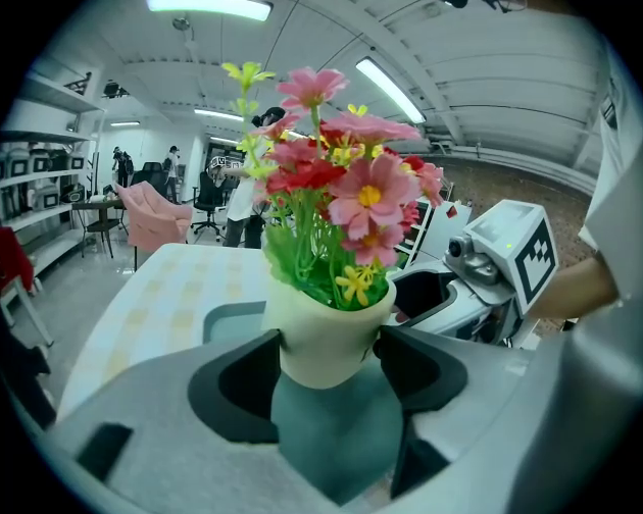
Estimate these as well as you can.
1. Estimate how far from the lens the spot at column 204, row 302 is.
Roughly 20 centimetres.
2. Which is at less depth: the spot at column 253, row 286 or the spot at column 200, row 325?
The spot at column 200, row 325.
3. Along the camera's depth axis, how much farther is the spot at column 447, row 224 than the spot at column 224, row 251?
Roughly 143 centimetres.
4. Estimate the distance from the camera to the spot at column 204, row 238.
Roughly 222 centimetres.
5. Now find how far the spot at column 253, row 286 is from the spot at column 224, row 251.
Roughly 17 centimetres.
